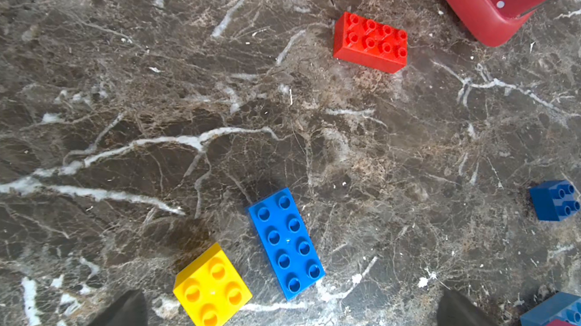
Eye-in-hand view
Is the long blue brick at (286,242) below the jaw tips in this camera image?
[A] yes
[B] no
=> B
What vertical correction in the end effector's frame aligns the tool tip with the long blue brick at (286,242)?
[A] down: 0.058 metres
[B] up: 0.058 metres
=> A
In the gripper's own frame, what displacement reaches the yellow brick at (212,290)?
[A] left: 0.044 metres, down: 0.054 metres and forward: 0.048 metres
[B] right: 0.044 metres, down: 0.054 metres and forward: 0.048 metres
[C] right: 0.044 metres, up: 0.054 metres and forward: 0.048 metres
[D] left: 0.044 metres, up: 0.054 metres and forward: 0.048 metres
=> A
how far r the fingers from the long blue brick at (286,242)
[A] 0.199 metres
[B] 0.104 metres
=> B
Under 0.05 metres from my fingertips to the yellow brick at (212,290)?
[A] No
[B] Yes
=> A
